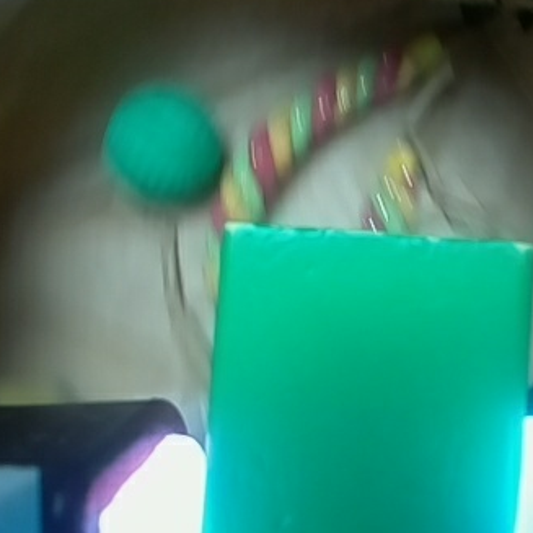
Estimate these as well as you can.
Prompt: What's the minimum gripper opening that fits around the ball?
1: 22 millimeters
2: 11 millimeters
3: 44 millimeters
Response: 3

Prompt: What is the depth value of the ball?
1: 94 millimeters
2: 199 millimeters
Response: 2

